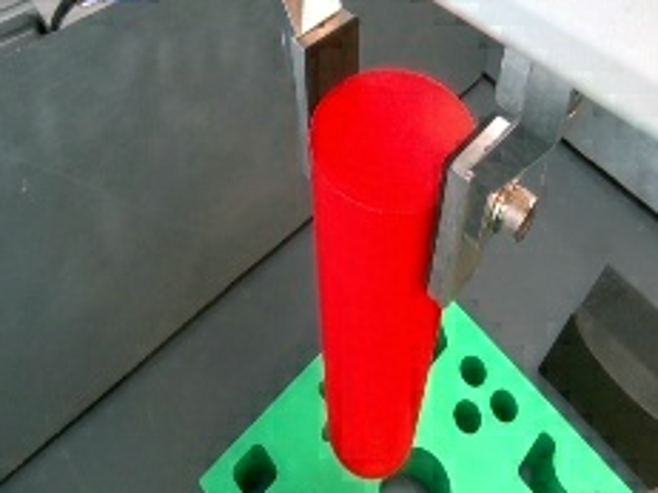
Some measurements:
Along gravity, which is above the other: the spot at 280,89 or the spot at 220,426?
spot at 280,89
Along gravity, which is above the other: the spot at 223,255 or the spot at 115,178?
spot at 115,178
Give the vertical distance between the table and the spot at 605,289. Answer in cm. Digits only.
2.3
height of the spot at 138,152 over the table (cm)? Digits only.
10.1
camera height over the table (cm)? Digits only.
36.9
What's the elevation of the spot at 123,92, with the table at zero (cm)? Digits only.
13.2
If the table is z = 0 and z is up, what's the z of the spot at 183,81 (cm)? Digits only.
12.0
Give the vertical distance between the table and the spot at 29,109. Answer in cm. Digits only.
15.1
